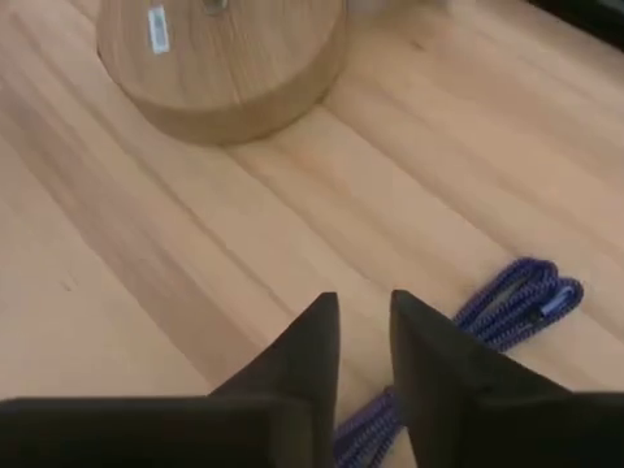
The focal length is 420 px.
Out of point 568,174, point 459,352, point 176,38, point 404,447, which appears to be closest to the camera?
point 459,352

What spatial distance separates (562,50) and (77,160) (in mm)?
287

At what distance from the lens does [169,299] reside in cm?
21.6

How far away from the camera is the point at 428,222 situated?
21.0 cm

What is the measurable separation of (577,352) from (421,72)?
0.17 m

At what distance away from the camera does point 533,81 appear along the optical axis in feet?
0.75

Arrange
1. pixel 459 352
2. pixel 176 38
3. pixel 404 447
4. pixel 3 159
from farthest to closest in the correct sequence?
pixel 3 159 → pixel 176 38 → pixel 404 447 → pixel 459 352

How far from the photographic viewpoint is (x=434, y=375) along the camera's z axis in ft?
0.25

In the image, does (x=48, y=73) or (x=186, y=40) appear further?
(x=48, y=73)

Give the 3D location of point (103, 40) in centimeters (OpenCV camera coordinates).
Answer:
(-11.5, -10.7, 23.7)

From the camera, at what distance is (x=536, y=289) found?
186 millimetres

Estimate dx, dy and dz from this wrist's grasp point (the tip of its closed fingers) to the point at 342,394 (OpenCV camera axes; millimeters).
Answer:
(0, 54, 81)

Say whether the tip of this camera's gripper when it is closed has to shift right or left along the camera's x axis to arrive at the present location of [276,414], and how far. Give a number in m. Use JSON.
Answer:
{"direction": "left", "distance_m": 0.017}

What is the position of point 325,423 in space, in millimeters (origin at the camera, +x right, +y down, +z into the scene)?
(3, 35, 77)

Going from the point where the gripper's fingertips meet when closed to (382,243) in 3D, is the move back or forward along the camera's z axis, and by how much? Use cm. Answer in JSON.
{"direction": "forward", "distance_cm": 10.1}

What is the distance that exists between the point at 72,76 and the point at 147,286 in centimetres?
15.7

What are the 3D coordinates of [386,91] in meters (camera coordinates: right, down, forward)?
(0.043, -0.081, 0.238)

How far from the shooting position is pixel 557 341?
0.602 ft

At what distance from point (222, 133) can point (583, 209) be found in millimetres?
188

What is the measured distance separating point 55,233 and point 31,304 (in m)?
0.04

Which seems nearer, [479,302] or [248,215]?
[479,302]

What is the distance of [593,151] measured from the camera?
209mm

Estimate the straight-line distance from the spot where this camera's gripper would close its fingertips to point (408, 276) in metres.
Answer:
0.10

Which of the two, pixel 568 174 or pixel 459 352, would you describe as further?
pixel 568 174

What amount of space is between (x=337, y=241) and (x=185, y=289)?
81 mm

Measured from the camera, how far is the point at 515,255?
19.8 cm

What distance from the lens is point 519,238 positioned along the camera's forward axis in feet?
0.66
